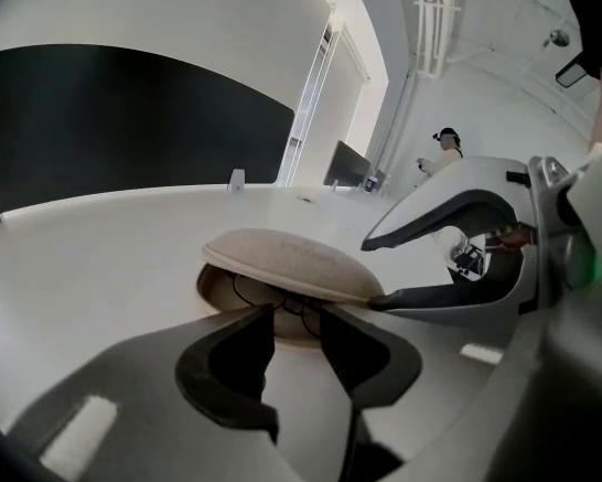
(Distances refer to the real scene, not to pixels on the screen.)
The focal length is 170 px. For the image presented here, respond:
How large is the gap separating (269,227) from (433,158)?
326.6 centimetres

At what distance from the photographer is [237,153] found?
0.35 metres

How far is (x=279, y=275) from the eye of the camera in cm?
9.9

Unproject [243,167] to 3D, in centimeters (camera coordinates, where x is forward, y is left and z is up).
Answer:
(39.0, 15.0, 18.9)

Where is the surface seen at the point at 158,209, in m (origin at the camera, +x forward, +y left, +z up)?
(0.228, 0.243, 0.050)

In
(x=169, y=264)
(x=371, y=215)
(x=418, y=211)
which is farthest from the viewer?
(x=371, y=215)

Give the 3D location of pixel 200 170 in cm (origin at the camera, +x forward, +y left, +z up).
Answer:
(30.6, 21.8, 14.9)

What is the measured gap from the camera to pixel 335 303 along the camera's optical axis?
0.10m

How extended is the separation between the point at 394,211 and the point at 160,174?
0.37 m

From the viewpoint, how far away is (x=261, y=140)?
38.5 centimetres

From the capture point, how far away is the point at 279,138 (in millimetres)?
425

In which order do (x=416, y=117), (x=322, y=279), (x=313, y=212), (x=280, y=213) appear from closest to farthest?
(x=322, y=279)
(x=280, y=213)
(x=313, y=212)
(x=416, y=117)

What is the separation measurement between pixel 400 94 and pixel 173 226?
3158 mm

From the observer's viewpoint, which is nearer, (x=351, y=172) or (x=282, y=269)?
(x=282, y=269)

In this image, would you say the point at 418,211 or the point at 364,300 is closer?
the point at 418,211

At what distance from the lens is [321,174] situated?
127.0 centimetres

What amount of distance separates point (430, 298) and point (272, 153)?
0.49 meters

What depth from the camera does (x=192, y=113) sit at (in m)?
0.22

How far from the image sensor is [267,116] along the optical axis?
1.156 ft

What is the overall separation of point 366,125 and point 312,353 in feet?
5.64

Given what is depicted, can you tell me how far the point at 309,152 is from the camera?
98.8 centimetres

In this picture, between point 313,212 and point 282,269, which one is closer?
point 282,269

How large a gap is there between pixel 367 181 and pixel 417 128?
2072 millimetres
